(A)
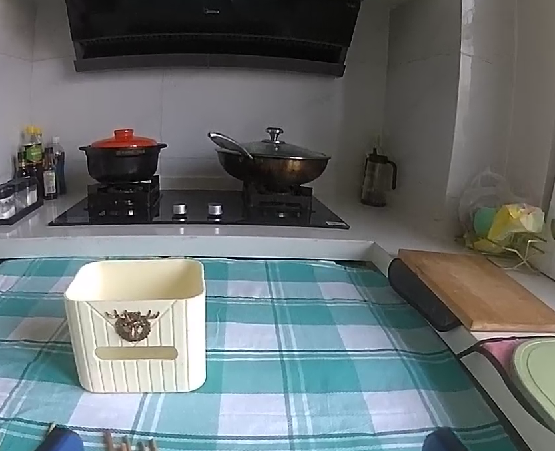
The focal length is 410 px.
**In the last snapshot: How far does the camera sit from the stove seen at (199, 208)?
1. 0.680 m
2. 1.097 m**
2

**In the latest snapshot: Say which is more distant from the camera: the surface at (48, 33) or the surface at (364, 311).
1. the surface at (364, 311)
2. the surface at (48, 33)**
2

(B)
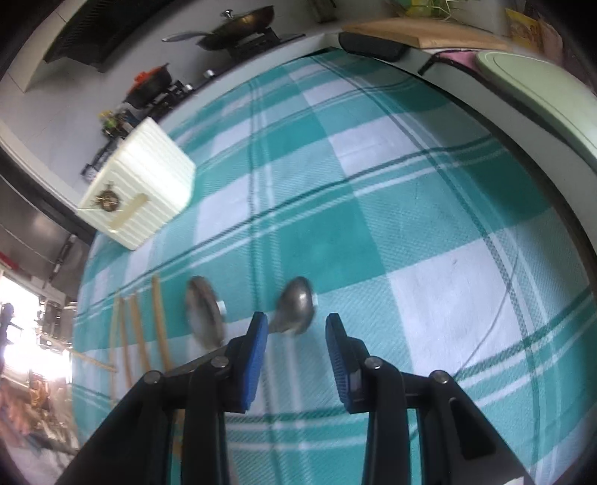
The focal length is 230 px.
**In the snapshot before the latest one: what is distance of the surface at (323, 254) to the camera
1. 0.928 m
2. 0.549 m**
1

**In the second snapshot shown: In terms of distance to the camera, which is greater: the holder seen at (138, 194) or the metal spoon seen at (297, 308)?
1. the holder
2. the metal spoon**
1

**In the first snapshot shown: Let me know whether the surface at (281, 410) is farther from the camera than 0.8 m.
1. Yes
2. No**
2

